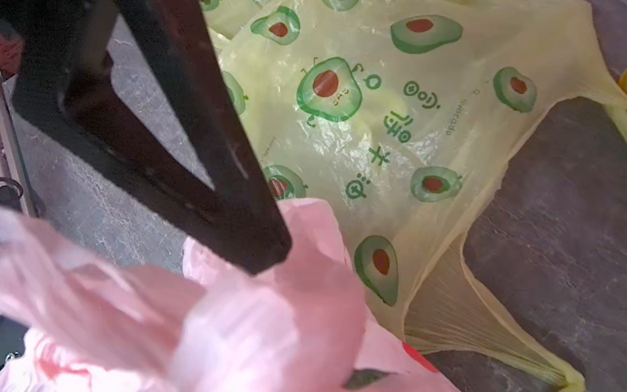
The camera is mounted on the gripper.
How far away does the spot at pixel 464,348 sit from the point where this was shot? About 0.355 meters.
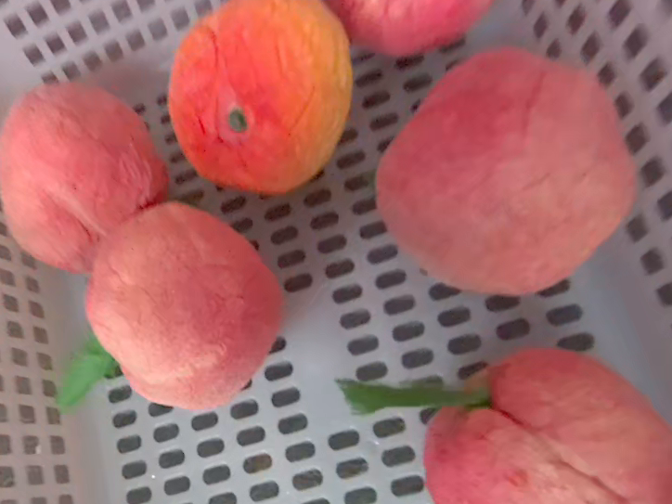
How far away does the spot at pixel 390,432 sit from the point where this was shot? About 0.232 meters.
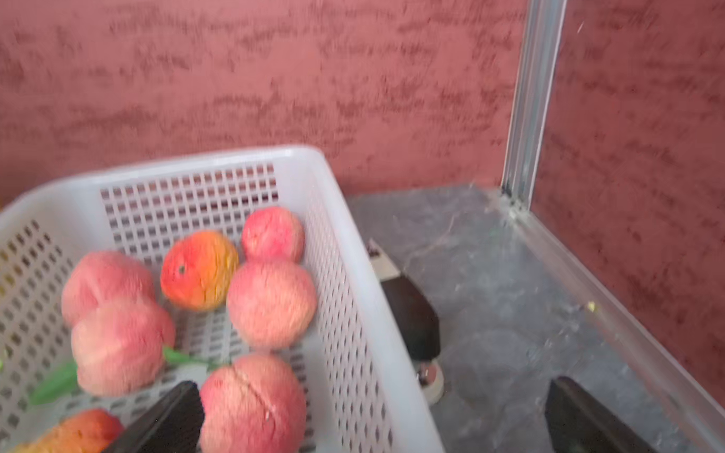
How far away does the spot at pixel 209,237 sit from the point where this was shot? About 0.312 meters.
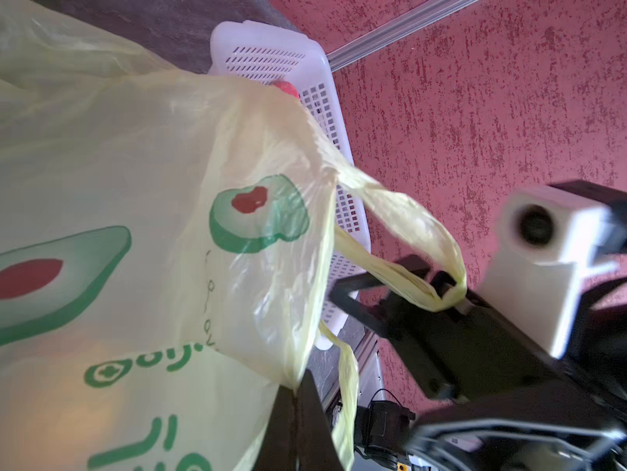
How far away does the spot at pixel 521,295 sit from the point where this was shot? About 0.162 meters.
